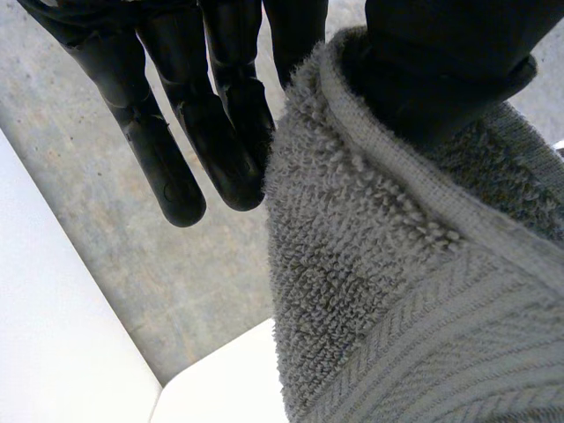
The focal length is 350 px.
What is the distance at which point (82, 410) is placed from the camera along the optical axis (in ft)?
1.630

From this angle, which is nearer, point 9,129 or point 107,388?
point 107,388

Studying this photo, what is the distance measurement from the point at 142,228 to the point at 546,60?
1.080 m

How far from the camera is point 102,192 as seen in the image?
2.435 feet

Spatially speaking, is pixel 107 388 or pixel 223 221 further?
pixel 223 221

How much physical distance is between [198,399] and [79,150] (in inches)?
22.08

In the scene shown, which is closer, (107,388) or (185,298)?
(107,388)

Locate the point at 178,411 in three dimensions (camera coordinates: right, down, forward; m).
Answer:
(-0.189, 0.356, 0.621)

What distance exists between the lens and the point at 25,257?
0.559 m

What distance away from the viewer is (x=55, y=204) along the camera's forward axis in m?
0.729

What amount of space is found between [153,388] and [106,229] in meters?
0.351

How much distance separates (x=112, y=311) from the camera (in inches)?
29.26

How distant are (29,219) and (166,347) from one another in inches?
15.03

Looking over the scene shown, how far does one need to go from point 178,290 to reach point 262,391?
317mm

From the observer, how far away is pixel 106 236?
74.7 centimetres

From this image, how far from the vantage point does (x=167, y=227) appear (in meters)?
0.763

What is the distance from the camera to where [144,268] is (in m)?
0.760

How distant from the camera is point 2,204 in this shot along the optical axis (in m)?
0.575

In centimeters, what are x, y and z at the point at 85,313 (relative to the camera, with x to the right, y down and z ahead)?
(-36.9, 18.6, 64.4)

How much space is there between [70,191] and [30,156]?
0.106 m

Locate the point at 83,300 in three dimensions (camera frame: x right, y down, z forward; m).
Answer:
(-0.381, 0.166, 0.656)
